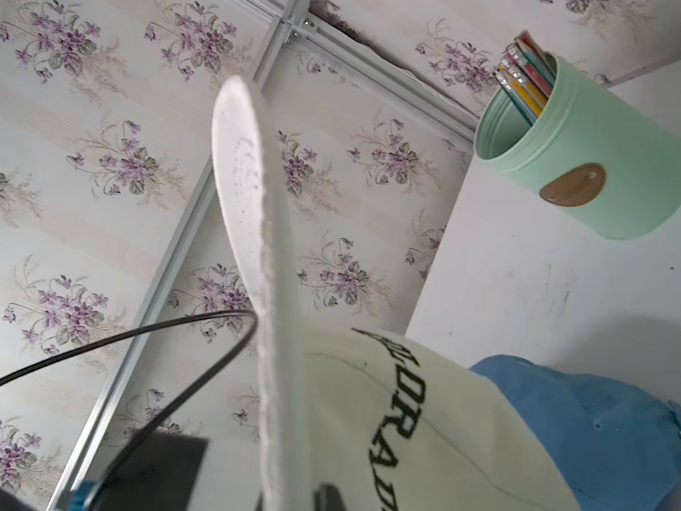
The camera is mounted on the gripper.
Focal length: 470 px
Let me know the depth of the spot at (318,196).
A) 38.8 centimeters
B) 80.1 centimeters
B
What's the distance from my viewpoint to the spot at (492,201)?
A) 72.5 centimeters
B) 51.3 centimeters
A
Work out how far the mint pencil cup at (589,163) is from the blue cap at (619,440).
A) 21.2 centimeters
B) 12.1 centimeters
A
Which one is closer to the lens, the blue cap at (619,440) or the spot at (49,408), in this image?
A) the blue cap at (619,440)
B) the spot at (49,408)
A
